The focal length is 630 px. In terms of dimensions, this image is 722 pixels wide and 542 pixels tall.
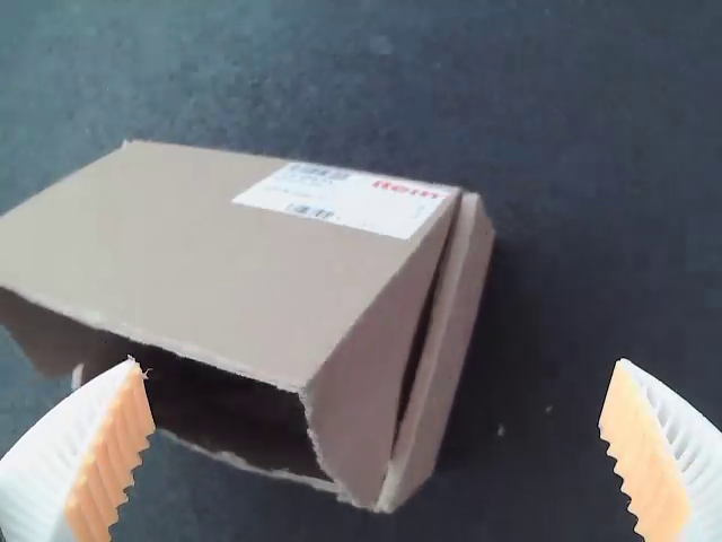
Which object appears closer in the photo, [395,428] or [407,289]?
[407,289]

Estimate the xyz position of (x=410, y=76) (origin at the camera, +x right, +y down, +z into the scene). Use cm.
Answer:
(2.3, -12.0, 34.0)

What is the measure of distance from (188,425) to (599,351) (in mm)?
209

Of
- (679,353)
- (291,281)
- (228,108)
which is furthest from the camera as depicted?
(228,108)

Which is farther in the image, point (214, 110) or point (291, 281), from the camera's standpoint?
point (214, 110)

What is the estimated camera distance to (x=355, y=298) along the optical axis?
17.4 centimetres

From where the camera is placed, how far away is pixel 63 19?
445 millimetres

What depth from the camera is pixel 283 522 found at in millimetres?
335

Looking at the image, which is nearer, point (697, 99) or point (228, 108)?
point (697, 99)

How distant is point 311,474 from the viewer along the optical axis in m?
0.256

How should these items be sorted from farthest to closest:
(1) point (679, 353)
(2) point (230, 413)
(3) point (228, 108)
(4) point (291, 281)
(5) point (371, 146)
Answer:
(3) point (228, 108)
(5) point (371, 146)
(2) point (230, 413)
(1) point (679, 353)
(4) point (291, 281)

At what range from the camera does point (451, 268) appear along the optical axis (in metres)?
0.235

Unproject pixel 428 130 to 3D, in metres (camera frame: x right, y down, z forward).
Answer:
(0.032, -0.085, 0.335)

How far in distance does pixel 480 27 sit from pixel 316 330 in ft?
0.810

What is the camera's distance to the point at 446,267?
0.235 m

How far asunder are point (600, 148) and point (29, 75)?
0.468 m

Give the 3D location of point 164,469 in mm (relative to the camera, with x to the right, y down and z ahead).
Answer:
(-130, 117, 360)

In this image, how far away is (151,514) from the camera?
360 millimetres

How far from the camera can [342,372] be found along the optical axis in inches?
6.44

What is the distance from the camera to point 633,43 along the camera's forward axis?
30.3cm

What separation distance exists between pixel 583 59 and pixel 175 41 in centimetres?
27.8

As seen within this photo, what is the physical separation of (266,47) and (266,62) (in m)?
0.011
